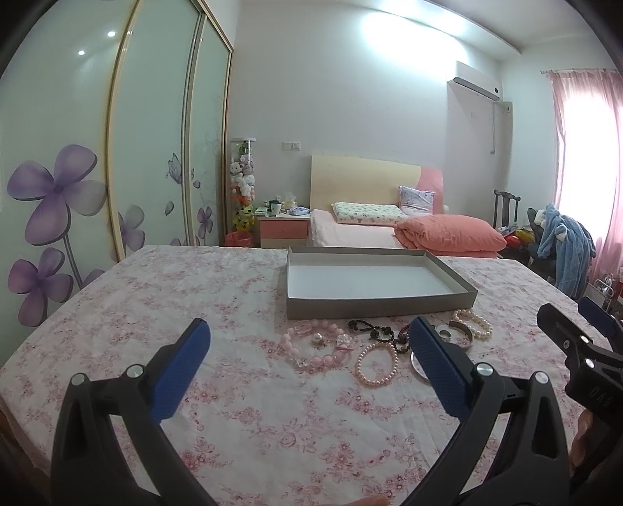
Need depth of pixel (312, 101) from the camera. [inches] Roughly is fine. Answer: It's roughly 80 inches from the lens.
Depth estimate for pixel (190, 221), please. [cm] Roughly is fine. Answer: The depth is 154 centimetres.
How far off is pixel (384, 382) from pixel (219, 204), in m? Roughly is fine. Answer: About 2.28 metres, straight-line.
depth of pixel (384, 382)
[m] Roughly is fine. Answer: Its depth is about 0.22 metres.
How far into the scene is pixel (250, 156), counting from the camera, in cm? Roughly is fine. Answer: It's 207 centimetres away.
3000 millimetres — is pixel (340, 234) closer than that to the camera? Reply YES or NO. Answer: YES
